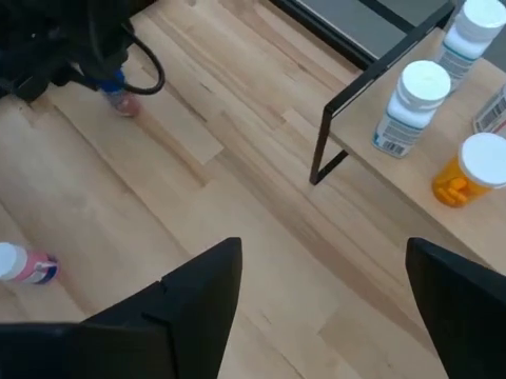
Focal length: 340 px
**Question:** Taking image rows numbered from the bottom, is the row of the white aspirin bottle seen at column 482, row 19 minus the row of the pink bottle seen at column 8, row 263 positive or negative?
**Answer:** positive

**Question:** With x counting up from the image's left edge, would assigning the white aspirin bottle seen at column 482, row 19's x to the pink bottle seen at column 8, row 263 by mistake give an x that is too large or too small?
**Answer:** too large

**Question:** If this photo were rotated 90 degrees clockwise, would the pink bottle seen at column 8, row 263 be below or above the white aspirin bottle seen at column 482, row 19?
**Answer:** above

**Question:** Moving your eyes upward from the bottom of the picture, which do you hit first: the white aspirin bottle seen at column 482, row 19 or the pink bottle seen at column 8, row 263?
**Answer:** the pink bottle

